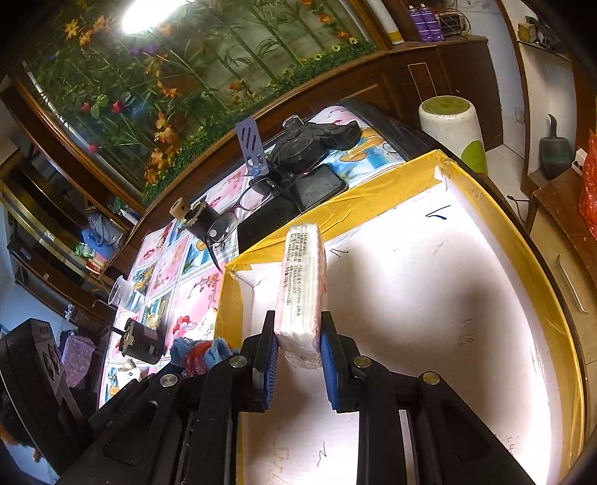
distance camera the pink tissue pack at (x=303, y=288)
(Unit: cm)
The camera is 11.3 cm from the pink tissue pack at (x=303, y=288).
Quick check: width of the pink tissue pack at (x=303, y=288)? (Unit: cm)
About 2.2 cm.
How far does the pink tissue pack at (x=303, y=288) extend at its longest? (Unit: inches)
Looks like 3.5 in.
